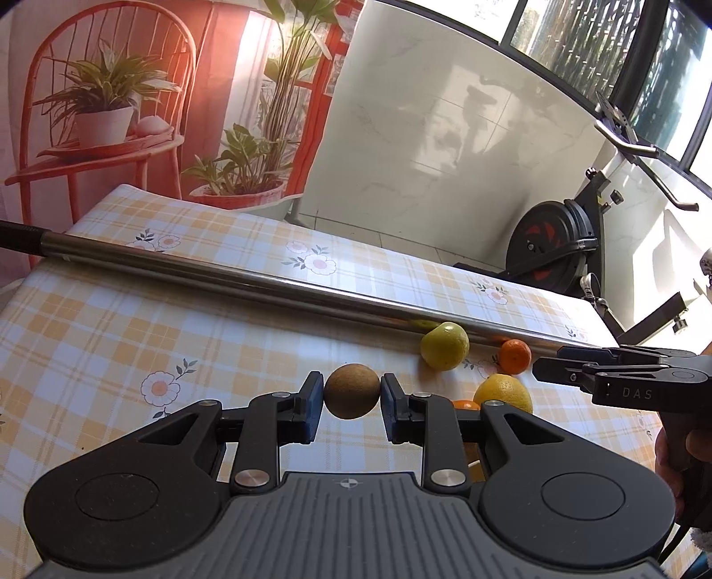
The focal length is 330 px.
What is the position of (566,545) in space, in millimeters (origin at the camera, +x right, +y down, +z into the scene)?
(36, 41, 35)

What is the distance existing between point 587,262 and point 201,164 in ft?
4.31

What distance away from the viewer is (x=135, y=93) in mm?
504

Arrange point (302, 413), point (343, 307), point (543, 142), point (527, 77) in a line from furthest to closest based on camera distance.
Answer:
1. point (543, 142)
2. point (527, 77)
3. point (343, 307)
4. point (302, 413)

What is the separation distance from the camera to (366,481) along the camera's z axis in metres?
0.06

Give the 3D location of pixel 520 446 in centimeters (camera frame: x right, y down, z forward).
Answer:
(4.1, 3.5, 6.7)

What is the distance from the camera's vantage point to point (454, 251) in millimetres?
1612

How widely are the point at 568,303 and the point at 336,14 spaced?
0.98m

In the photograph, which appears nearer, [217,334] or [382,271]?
[217,334]

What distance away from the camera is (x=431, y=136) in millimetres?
1229

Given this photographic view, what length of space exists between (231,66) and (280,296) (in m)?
0.70

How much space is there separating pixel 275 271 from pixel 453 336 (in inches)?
7.85

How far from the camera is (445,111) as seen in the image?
45.48 inches

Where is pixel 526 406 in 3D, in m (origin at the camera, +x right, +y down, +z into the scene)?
(0.155, 0.092, 0.253)

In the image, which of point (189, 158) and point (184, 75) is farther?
point (189, 158)

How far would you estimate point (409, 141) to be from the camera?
48.91 inches

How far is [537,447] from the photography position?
0.07 m

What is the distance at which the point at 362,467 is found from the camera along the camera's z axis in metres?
0.23

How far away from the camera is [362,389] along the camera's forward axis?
136mm

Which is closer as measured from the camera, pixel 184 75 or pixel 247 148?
pixel 184 75

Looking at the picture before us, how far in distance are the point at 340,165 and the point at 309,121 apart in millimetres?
357

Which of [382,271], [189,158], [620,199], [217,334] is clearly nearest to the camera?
[217,334]

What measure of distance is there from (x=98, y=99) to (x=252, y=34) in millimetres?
406
